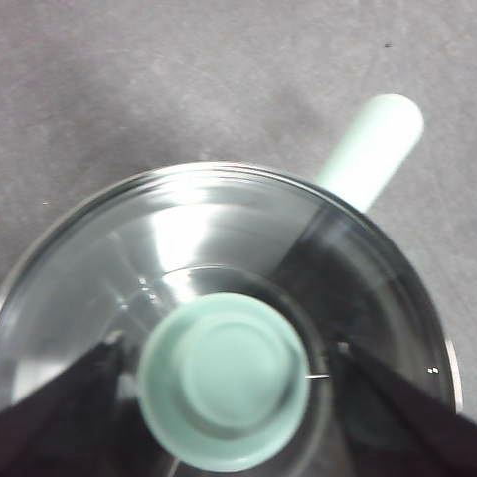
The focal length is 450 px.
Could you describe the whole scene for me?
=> A pan covered by a transparent lid sits on a plain grey surface, with its light green handle pointing toward the upper right. The round knob on the lid is a similar green, and bright reflections shine across the lid. Blurry dark shapes, probably the gripper's fingers, reach in from the lower left and lower right.
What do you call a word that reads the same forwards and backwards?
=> A palindrome
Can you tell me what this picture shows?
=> It shows a close view from above of a round pan with a clear lid, a pale green knob and a matching handle, resting on a grey surface.
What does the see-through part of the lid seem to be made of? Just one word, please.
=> Glass
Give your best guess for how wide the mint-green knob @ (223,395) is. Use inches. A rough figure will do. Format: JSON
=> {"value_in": 2}
